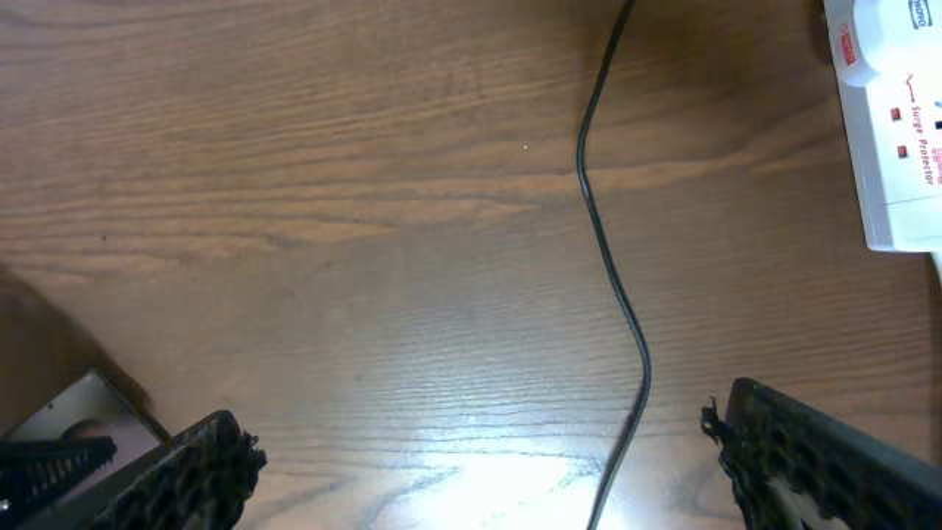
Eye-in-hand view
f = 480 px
claw tip to the white adapter at pixel column 885, row 30 distance	0.312 meters
